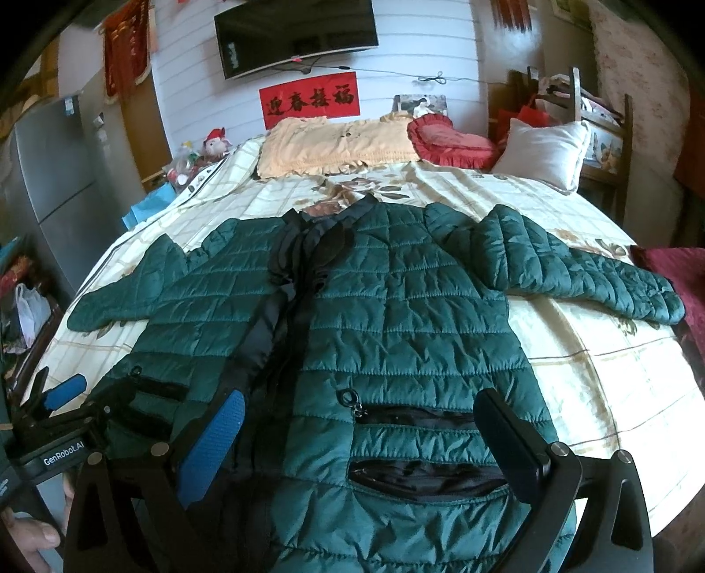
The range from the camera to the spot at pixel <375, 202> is 43.7 centimeters.
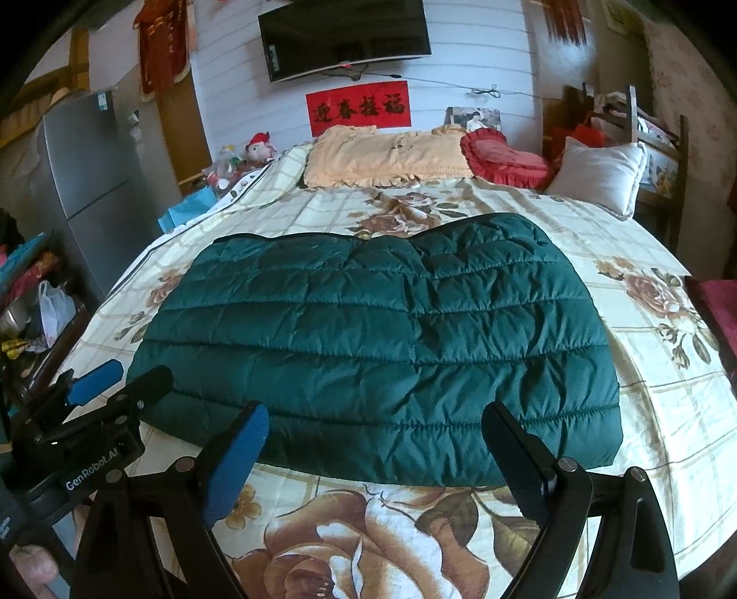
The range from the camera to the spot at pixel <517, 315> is 19.3 centimeters.
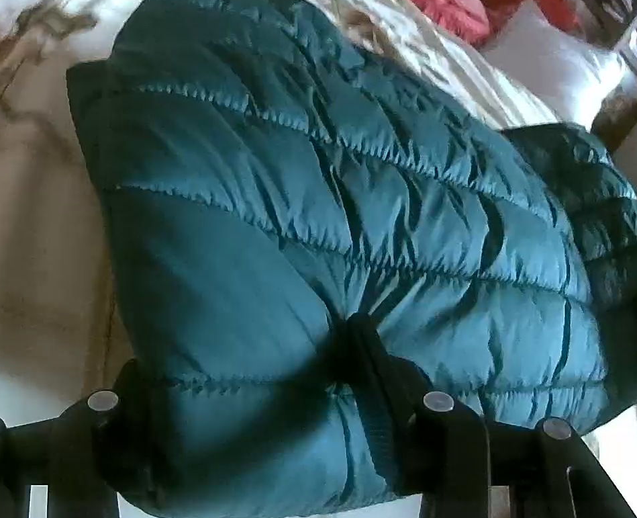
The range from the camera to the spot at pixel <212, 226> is 10.3 centimeters.
